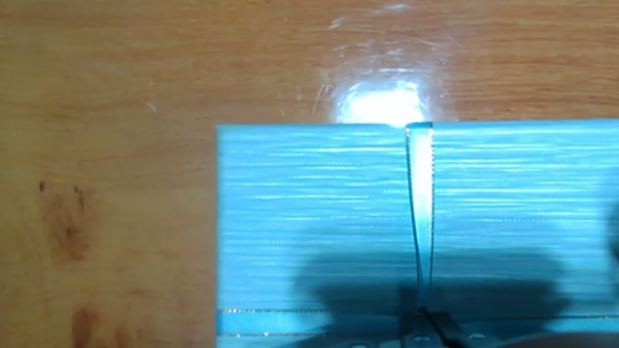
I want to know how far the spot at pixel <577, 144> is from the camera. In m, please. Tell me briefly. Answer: The camera is 0.165 meters from the spot at pixel <577, 144>.
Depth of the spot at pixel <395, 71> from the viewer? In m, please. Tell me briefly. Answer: 0.321 meters, roughly.
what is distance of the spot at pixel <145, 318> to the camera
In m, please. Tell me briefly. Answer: 0.328 meters, roughly.
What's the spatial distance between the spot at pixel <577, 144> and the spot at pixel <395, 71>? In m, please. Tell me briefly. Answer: It's about 0.165 meters.
